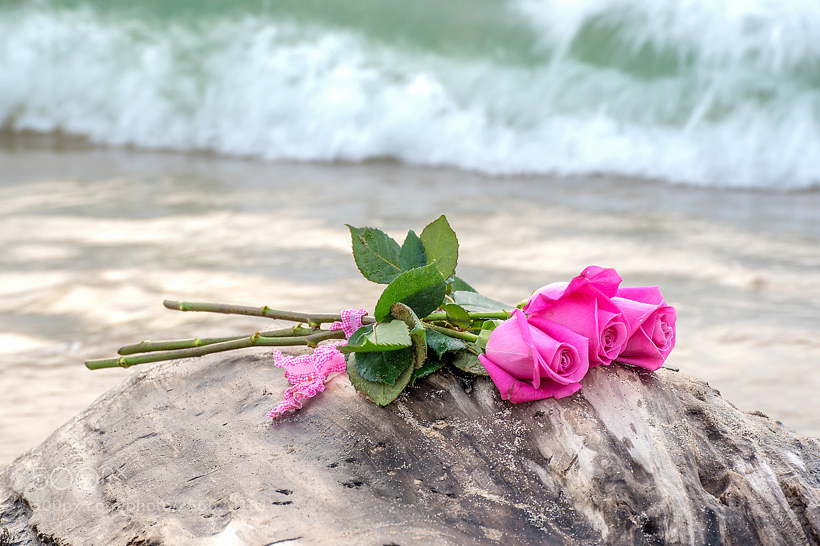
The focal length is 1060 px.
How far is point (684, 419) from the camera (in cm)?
59.1
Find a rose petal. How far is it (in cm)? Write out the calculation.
Location: (523, 387)
Edges: (485, 369), (576, 391)
Size in the image = sqrt((576 - 485)^2 + (391 - 369)^2) = 94 px
Actual size: about 5.2 cm
Depth = focal length * actual size / size in the image = 1060 * 5.2 / 94 = 58.6 cm
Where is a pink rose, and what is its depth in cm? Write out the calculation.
Location: (535, 359)
Edges: (479, 355), (589, 365)
Size in the image = sqrt((589 - 479)^2 + (365 - 355)^2) = 110 px
Actual size: about 6.0 cm
Depth = focal length * actual size / size in the image = 1060 * 6.0 / 110 = 57.8 cm
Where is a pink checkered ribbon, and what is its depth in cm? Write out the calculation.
Location: (314, 365)
Edges: (268, 416), (363, 309)
Size in the image = sqrt((363 - 268)^2 + (416 - 309)^2) = 143 px
Actual size: about 8.7 cm
Depth = focal length * actual size / size in the image = 1060 * 8.7 / 143 = 64.5 cm
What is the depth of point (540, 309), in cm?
59.3
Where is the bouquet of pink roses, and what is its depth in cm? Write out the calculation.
Location: (446, 326)
Edges: (85, 363), (672, 322)
Size in the image = sqrt((672 - 85)^2 + (363 - 322)^2) = 588 px
Actual size: about 33.5 cm
Depth = focal length * actual size / size in the image = 1060 * 33.5 / 588 = 60.4 cm
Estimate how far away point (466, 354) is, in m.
0.614
